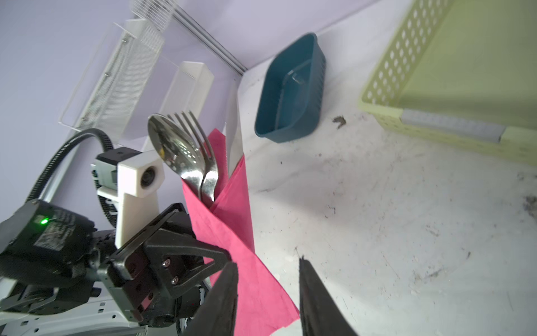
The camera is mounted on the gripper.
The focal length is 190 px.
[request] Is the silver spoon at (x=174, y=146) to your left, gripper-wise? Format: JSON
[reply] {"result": true}
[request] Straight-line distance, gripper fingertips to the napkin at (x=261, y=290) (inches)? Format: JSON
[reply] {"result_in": 3.3}
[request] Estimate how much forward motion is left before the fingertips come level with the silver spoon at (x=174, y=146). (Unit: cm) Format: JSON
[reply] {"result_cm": 8.2}
